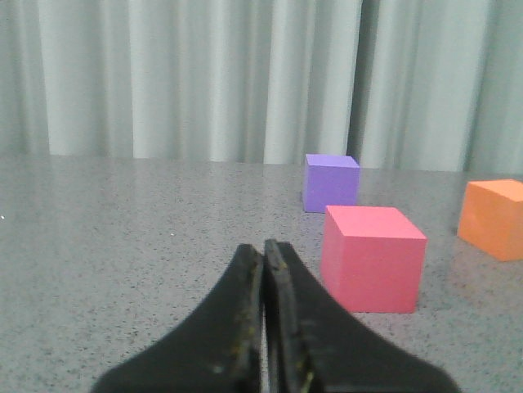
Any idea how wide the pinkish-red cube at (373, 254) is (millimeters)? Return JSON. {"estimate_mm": 79}
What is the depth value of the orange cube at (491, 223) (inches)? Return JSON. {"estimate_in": 15.7}
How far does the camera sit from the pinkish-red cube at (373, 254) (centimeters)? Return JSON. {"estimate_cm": 28.5}
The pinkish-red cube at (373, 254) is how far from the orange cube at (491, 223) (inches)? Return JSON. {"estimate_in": 7.4}
